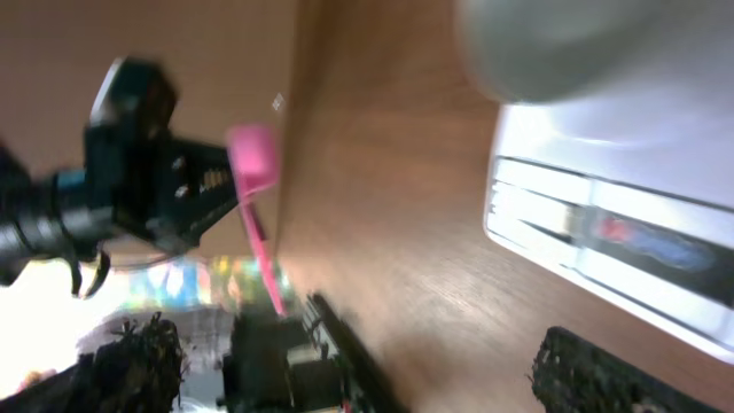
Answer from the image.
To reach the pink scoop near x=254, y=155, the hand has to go left.
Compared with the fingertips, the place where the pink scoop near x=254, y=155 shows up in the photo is higher.
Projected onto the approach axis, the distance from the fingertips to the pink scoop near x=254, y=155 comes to 0.170 m.
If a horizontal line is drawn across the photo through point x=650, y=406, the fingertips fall above it.
